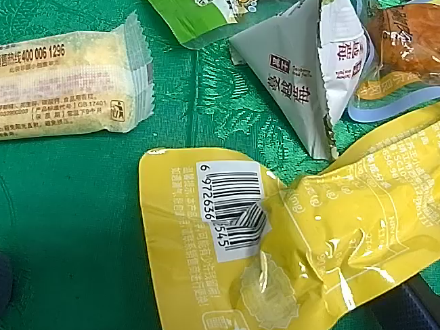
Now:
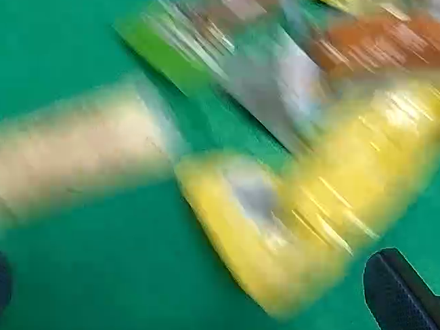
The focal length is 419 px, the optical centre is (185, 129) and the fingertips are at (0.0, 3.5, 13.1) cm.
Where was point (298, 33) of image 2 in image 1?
[357, 3]
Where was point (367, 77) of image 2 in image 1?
[439, 78]
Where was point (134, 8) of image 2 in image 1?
out of view
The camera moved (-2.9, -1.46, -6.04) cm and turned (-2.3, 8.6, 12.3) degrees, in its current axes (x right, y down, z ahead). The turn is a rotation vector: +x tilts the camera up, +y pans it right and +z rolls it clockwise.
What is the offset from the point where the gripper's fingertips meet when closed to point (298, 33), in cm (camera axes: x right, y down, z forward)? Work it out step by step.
Match in image 1: (357, 3)
Lens distortion: too large to triangulate
Depth by eye ≈ 22.8 cm
Right of the camera ≈ 6.5 cm
Down from the camera ≈ -5.5 cm
From the fingertips = (right, down, depth) − fingertips = (6.5, -5.5, 22.8) − (0.0, 3.5, 13.1) = (6.5, -9.0, 9.7) cm
If I closed now, would that point be between the fingertips? no
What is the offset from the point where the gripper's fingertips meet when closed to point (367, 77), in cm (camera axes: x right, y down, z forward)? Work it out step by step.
Match in image 1: (439, 78)
Lens distortion: too large to triangulate
Depth by eye ≈ 21.0 cm
Right of the camera ≈ 9.8 cm
Down from the camera ≈ -2.8 cm
From the fingertips = (right, down, depth) − fingertips = (9.8, -2.8, 21.0) − (0.0, 3.5, 13.1) = (9.8, -6.3, 7.9) cm
If I closed now, would that point be between the fingertips? no
